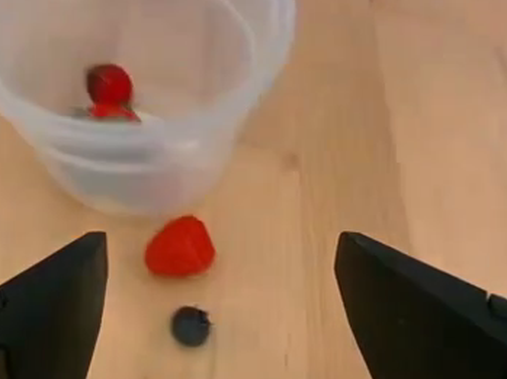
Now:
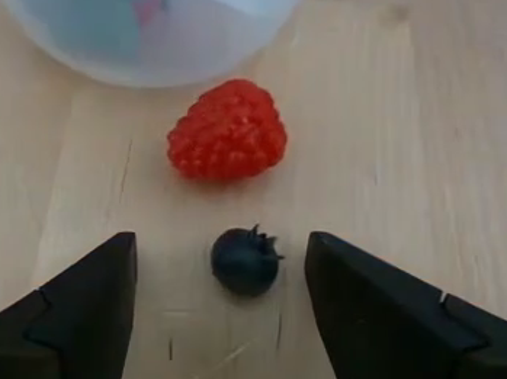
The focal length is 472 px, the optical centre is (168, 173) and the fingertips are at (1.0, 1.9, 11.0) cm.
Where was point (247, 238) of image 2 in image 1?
[191, 312]
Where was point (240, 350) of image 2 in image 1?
out of view
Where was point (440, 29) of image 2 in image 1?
[318, 172]
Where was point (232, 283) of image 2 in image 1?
[182, 338]
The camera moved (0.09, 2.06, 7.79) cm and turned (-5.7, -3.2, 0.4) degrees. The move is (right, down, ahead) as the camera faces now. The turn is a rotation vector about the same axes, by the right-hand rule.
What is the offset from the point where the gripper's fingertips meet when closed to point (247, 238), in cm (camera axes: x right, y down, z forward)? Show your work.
Match in image 1: (191, 312)
Lens distortion: small
Corrected for the turn = (191, 312) rotated by (5.7, 3.2, -0.4) degrees = (217, 262)
Parallax in x = 217 - 247 = -30 px
Pixels from centre = 217 - 168 = 49 px
Depth = (focal length * move right - pixels from centre * move ahead) / parallax = (472 * 0.09 - 49 * 7.79) / (-30) = (42.48 - 381.71) / (-30) = -339.23 / (-30) = 11.3 cm
Right of the camera = (x - centre x) * depth / focal length = (247 - 168) * 11.3 / 472 = 1.9 cm
Down from the camera = (y - centre y) * depth / focal length = (238 - 173) * 11.3 / 472 = 1.6 cm
Offset = (right, down, depth) - fingertips = (1.9, 1.6, 11.3) - (1.0, 1.9, 11.0) = (0.9, -0.3, 0.3) cm
Is that point where the fingertips would close? yes
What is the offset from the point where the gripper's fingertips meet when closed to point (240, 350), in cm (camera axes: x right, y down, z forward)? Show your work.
Match in image 1: out of view, so can't triangulate
Estimated depth: about 10.7 cm
Right of the camera = (x - centre x) * depth / focal length = (240 - 168) * 10.7 / 472 = 1.6 cm
Down from the camera = (y - centre y) * depth / focal length = (350 - 173) * 10.7 / 472 = 4.0 cm
Offset = (right, down, depth) - fingertips = (1.6, 4.0, 10.7) - (1.0, 1.9, 11.0) = (0.6, 2.1, -0.3) cm
Is that point where the fingertips would close? no
